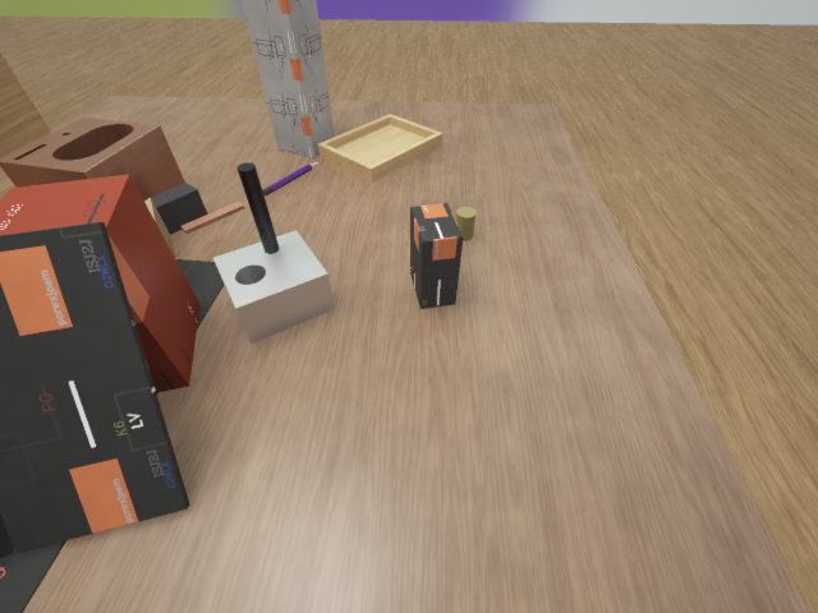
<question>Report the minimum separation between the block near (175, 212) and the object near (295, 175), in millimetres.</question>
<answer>62</answer>
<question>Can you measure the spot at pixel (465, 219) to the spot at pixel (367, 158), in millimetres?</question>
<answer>191</answer>
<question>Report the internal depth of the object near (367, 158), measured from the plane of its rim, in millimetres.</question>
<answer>11</answer>
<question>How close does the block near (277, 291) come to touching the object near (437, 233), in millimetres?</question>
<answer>69</answer>
